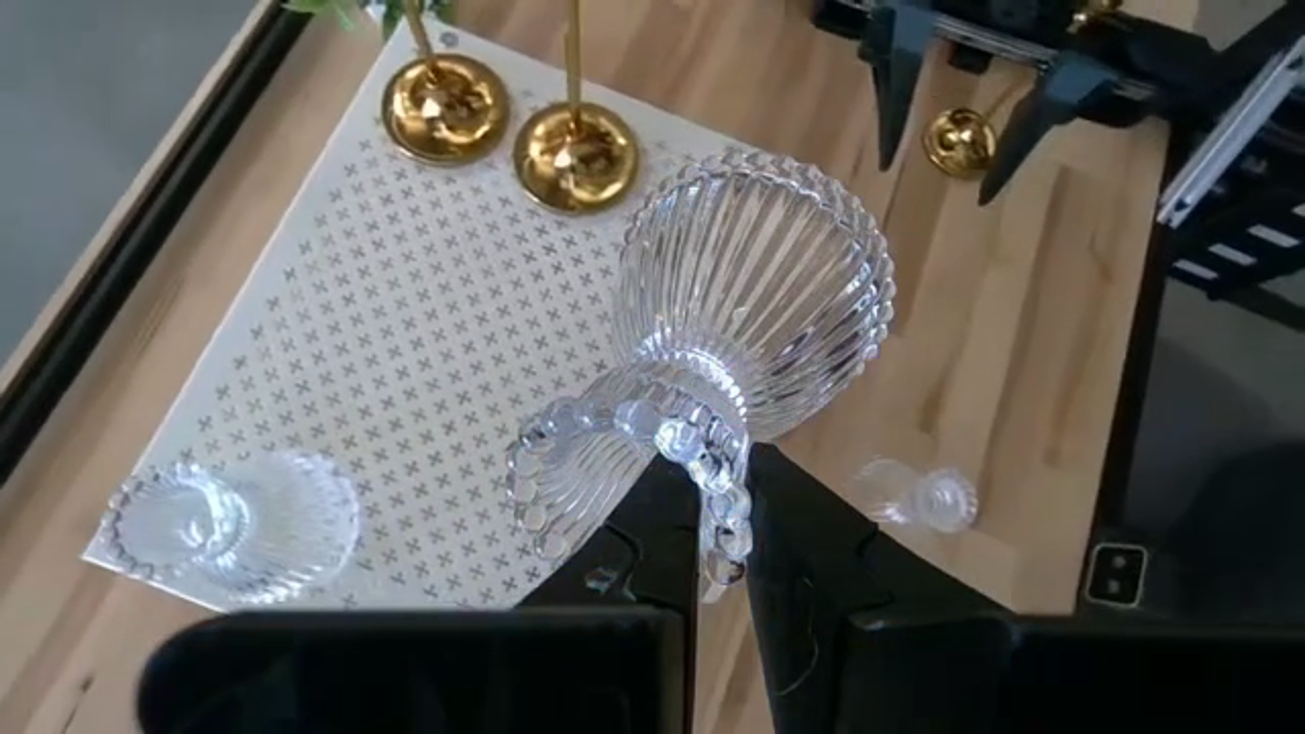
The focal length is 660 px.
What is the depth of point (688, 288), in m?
0.14
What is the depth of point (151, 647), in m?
0.42
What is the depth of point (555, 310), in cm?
33.7
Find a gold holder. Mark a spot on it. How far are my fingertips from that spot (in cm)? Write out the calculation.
Where the fingertips would meet: pixel (718, 489), depth ≈ 11.0 cm
Gold holder: pixel (445, 105), depth ≈ 34.7 cm
Forward = object depth - fingertip depth = 34.7 - 11.0 = 23.7 cm
Right of the fingertips ≈ -12.2 cm
Down from the fingertips ≈ -16.1 cm
Total distance = √(forward² + right² + down²) = √(23.7² + (-12.2)² + (-16.1)²) = 31.1 cm
